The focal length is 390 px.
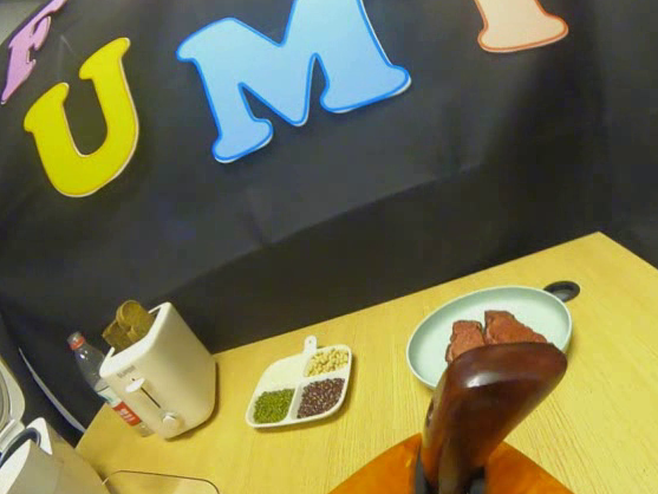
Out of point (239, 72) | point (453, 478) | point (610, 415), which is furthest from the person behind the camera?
point (239, 72)

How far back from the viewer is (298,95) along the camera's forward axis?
579mm

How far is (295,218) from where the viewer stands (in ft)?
2.10

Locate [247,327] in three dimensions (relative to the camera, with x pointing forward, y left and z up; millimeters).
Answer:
(728, 167, -173)

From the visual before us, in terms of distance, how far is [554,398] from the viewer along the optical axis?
0.914 ft

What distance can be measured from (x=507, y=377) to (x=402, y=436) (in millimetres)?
330

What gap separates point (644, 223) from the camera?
0.49 meters

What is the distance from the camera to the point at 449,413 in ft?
0.25

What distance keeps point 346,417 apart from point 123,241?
603mm

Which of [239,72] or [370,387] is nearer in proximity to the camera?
[370,387]

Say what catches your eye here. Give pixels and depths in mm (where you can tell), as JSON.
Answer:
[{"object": "dark wooden spoon", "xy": [487, 396], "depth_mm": 70}, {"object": "cooker", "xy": [46, 493]}, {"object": "toaster", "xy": [164, 381], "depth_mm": 495}, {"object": "bottle", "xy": [93, 363]}]

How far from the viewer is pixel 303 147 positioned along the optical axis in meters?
0.60

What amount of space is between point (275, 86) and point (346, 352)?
19.10 inches

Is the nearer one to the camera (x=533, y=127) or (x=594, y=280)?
(x=594, y=280)

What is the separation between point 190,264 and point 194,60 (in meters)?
0.42

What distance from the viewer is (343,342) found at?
58.7cm

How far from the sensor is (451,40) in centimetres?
50.3

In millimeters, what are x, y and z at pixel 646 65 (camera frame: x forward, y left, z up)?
(402, -487, 373)
